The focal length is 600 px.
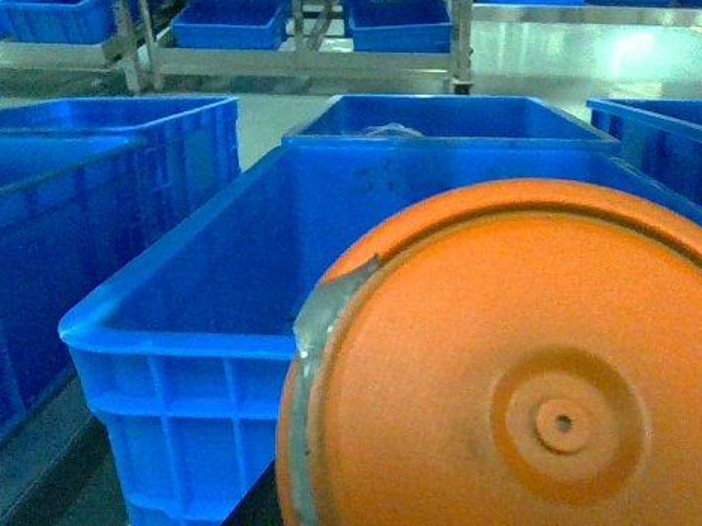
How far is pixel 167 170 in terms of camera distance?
2.523 ft

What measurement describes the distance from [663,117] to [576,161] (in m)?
0.225

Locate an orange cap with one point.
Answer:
[571,423]

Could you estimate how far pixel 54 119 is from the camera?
106.9 centimetres

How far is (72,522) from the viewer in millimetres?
374

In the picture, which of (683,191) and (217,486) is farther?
(683,191)

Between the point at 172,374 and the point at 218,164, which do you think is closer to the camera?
the point at 172,374

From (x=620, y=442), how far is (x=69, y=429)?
0.405 meters

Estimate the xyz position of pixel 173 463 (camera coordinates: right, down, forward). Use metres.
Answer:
(-0.066, 0.075, 0.229)

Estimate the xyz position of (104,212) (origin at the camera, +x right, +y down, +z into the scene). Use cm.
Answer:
(-22.5, -4.6, 57.6)

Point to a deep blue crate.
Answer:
[197, 332]

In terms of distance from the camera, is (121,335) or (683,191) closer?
(121,335)

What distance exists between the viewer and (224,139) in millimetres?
1004

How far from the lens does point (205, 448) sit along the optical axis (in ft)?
0.756

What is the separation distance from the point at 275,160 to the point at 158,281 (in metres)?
0.289

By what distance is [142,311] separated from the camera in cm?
27.0

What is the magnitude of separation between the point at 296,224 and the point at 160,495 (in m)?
0.406

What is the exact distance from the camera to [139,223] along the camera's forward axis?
0.651 meters

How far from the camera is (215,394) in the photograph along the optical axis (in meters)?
0.220
